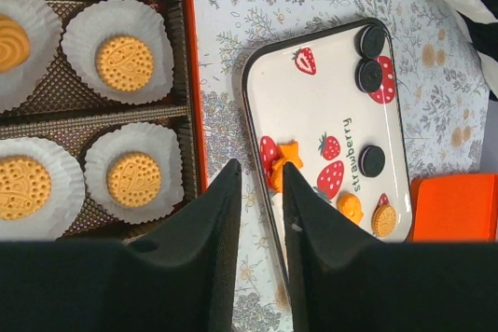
Input: If the gripper closed right now aiming at the round golden cookie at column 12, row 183, on which side of the gripper, from the camera's view, would the round golden cookie be left behind, right or left?
Output: Left
Input: Would a gripper entering from the left border of the photo reach the round golden cookie sooner than one entering from the right border?
Output: Yes
